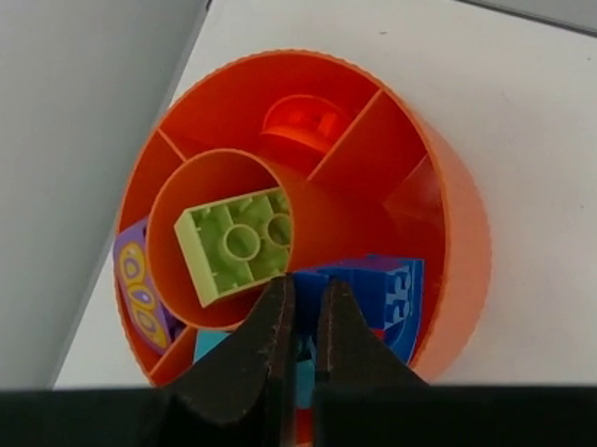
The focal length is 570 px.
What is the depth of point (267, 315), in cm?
11.5
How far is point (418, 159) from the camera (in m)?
0.250
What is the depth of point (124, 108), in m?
0.440
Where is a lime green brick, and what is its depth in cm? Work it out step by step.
Position in the image: (236, 238)
Edges: (225, 199), (254, 286)
Span in pixels = √((254 − 225)² + (286 − 199)²) = 92 px
Actual span ≈ 3.1 cm
Depth = focal length × actual span ÷ span in pixels = 570 × 3.1 ÷ 92 = 19.2 cm
